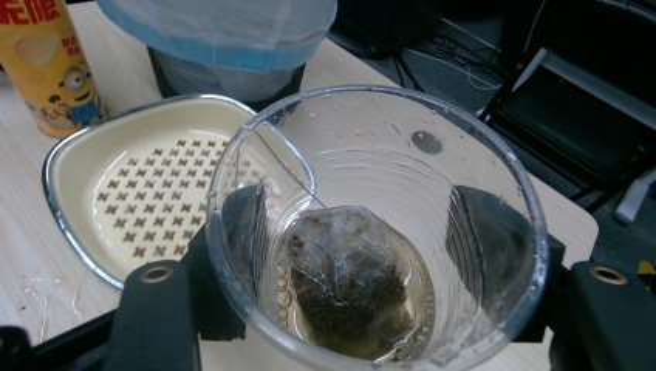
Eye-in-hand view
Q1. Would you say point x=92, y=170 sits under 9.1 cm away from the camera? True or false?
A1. false

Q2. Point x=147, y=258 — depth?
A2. 19.8 cm

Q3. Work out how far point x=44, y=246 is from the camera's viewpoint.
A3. 29.1 cm

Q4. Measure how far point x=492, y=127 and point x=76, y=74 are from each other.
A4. 110.1 cm

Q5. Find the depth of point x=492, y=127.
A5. 109.5 cm

